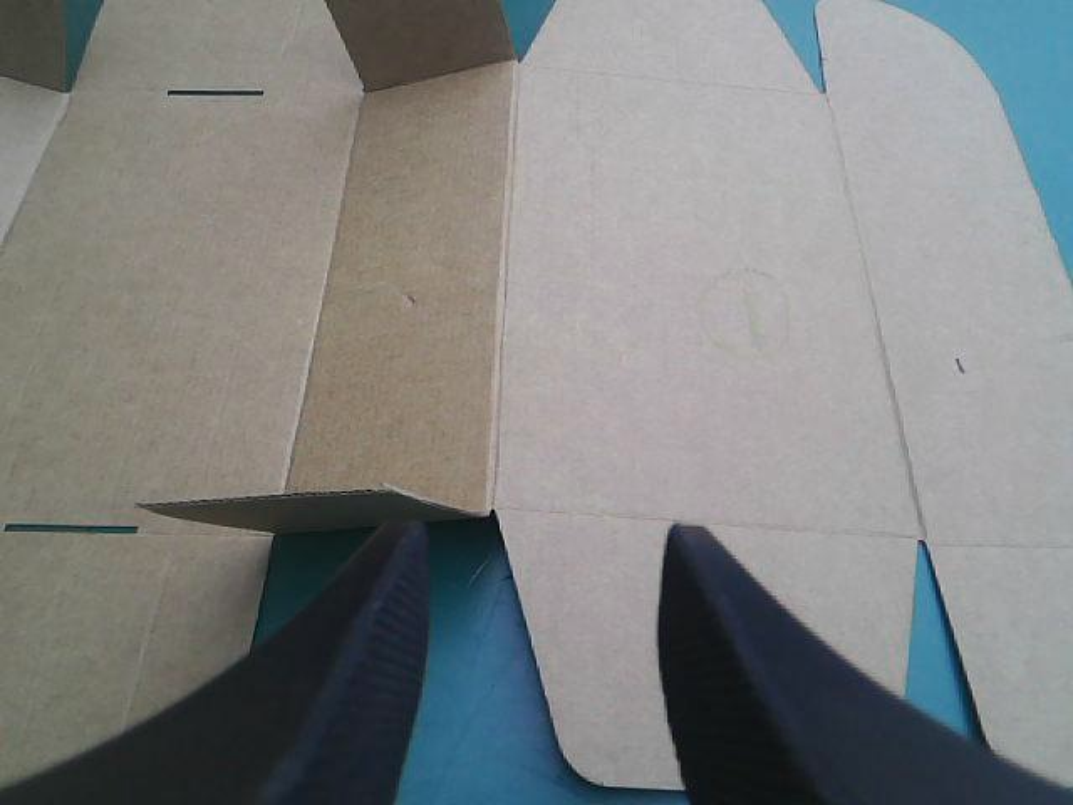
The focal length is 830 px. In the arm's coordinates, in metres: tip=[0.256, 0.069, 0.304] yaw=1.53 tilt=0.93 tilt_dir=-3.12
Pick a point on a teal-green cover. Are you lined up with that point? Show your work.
Teal-green cover: at (476, 669)
Where the gripper would land, going straight down: (577, 771)
Error right in the picture ≈ -0.039 m
Error up in the picture ≈ 0.035 m
Picture right, in the arm's axes = (cos(yaw), sin(yaw)) = (cos(1.53), sin(1.53)) = (0.041, 0.999)
Picture up, in the arm's axes = (-sin(yaw), cos(yaw)) = (-0.999, 0.041)
Move = error right · picture right + error up · picture up = -0.039 · (0.041, 0.999) + 0.035 · (-0.999, 0.041) = (-0.037, -0.038) m
New position = tip + move = (0.256, 0.069) + (-0.037, -0.038) = (0.219, 0.031) m
Distance to move = √((-0.037)² + (-0.038)²) = 0.053 m
Lined up (within 0.02 m)? 0.053 ≥ 0.02, so no
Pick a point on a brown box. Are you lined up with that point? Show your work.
Brown box: at (673, 337)
Where the gripper would land, going straight down: (577, 771)
Error right in the picture ≈ 0.049 m
Error up in the picture ≈ 0.192 m
Picture right, in the arm's axes = (cos(yaw), sin(yaw)) = (cos(1.53), sin(1.53)) = (0.041, 0.999)
Picture up, in the arm's axes = (-sin(yaw), cos(yaw)) = (-0.999, 0.041)
Move = error right · picture right + error up · picture up = 0.049 · (0.041, 0.999) + 0.192 · (-0.999, 0.041) = (-0.190, 0.057) m
New position = tip + move = (0.256, 0.069) + (-0.190, 0.057) = (0.066, 0.126) m
Distance to move = √((-0.190)² + 0.057²) = 0.198 m
Lined up (within 0.02 m)? 0.198 ≥ 0.02, so no
